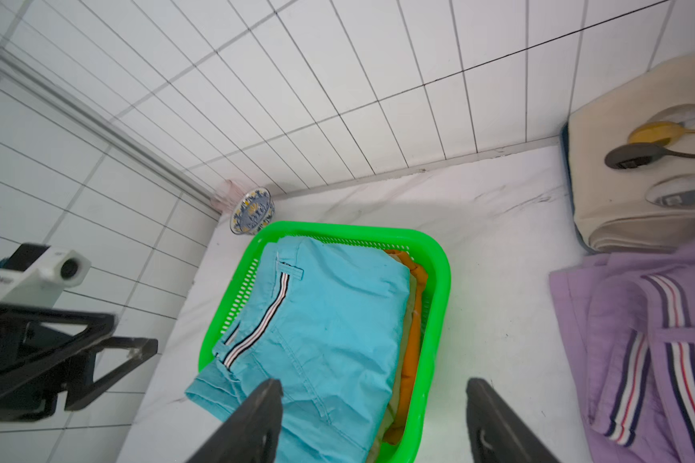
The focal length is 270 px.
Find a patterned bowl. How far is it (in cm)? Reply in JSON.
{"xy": [252, 215], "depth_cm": 67.2}
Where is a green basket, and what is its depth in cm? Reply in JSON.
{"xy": [390, 452], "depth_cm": 27.5}
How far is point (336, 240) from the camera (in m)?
0.44
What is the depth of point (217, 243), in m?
0.76
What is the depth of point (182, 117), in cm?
53.3
